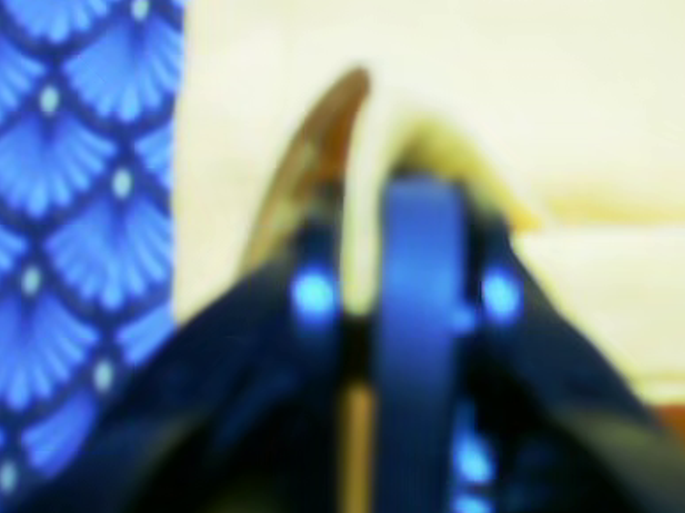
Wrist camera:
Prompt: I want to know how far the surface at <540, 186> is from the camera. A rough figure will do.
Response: Approx. 18 cm.

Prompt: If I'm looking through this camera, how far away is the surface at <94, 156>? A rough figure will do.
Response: Approx. 21 cm.

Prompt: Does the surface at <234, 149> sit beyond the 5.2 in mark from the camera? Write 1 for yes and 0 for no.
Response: 1

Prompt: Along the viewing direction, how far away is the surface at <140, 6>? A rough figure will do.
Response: Approx. 21 cm.

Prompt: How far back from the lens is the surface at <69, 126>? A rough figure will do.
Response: Approx. 21 cm.

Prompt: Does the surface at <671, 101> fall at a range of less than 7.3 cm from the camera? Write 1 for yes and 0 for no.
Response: 0

